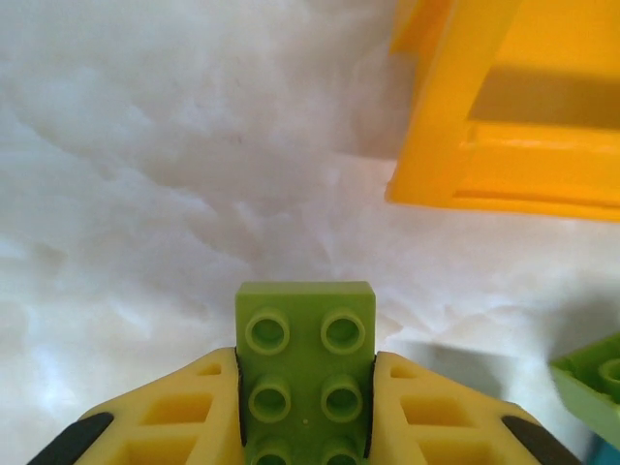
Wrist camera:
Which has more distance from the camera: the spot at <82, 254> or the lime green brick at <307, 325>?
The spot at <82, 254>
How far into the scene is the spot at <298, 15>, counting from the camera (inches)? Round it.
5 in
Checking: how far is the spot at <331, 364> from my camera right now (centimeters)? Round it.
9 cm
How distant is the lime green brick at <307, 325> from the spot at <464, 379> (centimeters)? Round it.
8 cm
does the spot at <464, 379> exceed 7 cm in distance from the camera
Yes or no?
Yes
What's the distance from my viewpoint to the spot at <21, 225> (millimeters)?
133 mm
